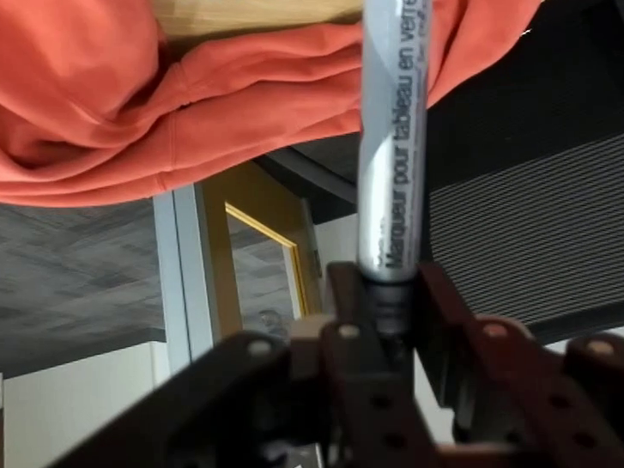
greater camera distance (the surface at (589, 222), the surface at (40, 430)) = surface at (40, 430)
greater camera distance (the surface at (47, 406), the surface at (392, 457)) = surface at (47, 406)
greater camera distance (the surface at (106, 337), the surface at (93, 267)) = surface at (106, 337)
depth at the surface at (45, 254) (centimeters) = 278
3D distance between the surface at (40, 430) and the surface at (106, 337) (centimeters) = 97
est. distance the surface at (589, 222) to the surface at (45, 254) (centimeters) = 243
